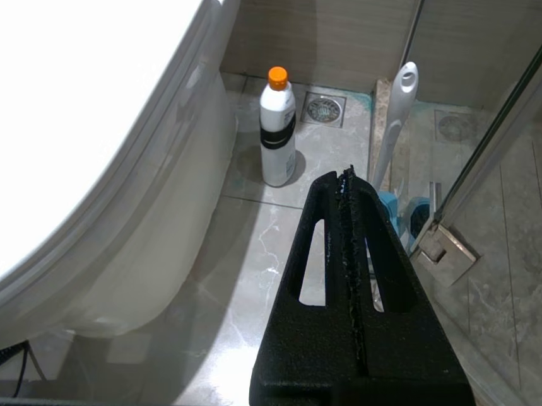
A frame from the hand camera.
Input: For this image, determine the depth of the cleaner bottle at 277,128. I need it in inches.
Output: About 26.8 in.
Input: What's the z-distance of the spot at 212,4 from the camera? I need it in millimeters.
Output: About 488 mm.
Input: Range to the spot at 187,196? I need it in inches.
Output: About 26.6 in.
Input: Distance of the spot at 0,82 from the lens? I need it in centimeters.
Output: About 39.8 cm.
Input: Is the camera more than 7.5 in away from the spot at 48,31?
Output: Yep.
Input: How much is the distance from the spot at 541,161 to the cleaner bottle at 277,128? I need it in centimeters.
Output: About 44.2 cm.
